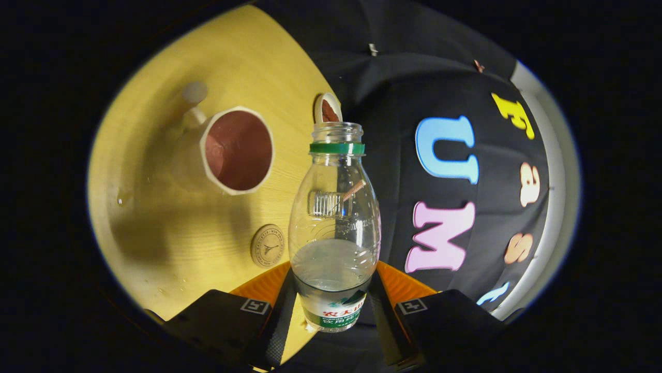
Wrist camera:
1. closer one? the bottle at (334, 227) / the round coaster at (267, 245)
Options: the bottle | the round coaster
the bottle
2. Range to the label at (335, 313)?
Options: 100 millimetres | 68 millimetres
100 millimetres
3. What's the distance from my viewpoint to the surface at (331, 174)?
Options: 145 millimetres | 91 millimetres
91 millimetres
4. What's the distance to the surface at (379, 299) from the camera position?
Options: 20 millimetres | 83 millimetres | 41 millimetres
83 millimetres
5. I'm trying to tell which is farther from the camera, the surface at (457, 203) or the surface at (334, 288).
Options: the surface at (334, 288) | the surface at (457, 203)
the surface at (457, 203)
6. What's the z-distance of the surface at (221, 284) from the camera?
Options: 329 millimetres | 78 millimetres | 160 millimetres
160 millimetres
